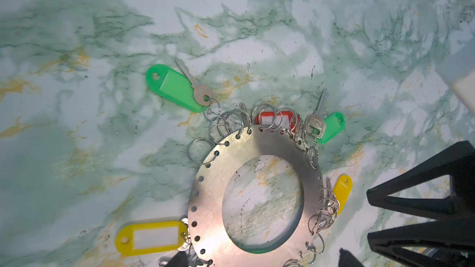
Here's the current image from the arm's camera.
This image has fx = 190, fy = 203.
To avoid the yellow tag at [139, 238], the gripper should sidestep right.
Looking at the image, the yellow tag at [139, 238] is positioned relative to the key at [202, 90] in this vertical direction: down.
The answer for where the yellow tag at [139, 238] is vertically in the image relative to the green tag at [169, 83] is down.
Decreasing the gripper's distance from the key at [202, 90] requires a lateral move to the left.
